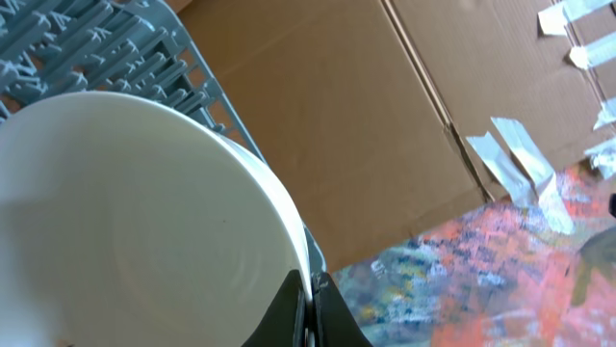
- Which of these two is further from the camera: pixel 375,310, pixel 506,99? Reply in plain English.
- Comparing pixel 506,99 and pixel 375,310, the more distant object is pixel 375,310.
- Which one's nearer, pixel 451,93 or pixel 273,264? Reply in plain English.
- Of pixel 451,93 and pixel 273,264, nearest the camera position is pixel 273,264.
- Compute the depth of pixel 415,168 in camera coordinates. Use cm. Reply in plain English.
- In camera coordinates, pixel 415,168 has a depth of 77 centimetres.
